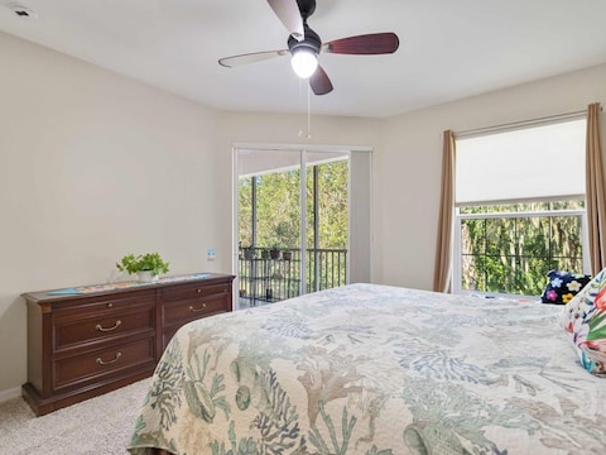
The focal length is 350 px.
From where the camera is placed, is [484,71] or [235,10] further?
[484,71]

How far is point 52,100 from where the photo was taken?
2.87 meters

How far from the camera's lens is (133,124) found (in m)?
3.34

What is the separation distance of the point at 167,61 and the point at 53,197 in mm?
1377

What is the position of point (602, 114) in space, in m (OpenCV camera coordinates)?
(2.51, -0.95, 2.66)

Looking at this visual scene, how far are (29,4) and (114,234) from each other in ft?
5.46

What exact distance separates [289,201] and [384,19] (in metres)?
2.32

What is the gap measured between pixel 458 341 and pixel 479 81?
280 centimetres

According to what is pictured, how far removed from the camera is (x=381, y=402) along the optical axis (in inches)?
32.0

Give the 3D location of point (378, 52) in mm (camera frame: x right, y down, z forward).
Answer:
(457, -1043, 2043)

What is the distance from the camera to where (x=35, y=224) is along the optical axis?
2.77 m

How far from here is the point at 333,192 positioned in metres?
4.22

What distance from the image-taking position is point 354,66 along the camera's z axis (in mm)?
2886

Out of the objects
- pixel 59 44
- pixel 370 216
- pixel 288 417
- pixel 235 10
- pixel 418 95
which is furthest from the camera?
pixel 370 216

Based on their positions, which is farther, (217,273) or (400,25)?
(217,273)

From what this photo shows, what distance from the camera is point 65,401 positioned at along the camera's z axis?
2436mm

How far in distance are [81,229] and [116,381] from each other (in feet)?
4.02

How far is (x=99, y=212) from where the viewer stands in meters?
3.10

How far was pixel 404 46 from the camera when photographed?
2535mm

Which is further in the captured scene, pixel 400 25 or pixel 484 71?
pixel 484 71

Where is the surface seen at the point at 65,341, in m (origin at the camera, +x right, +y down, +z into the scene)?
(-1.57, 0.76, 2.48)

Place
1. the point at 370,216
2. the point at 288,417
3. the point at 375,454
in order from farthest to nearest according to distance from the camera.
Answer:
the point at 370,216, the point at 288,417, the point at 375,454

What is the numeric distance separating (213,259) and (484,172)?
9.93 feet
